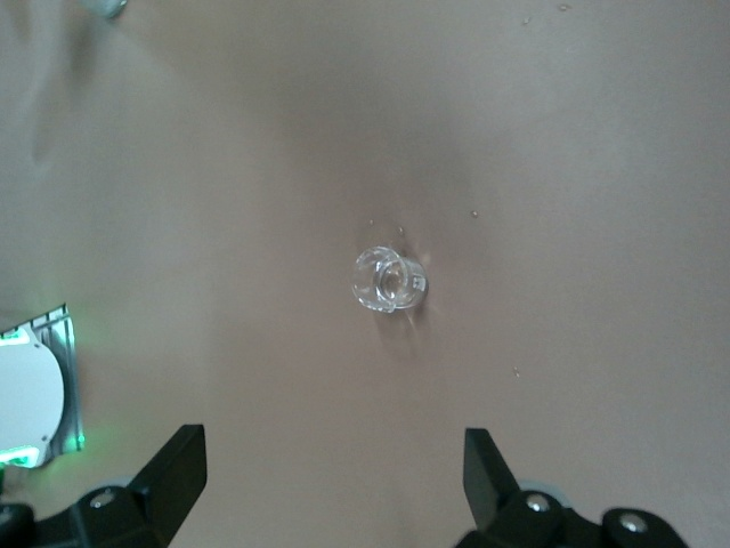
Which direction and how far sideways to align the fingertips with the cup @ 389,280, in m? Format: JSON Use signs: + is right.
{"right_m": 0.032}
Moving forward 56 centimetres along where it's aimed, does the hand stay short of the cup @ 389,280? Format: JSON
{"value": false}
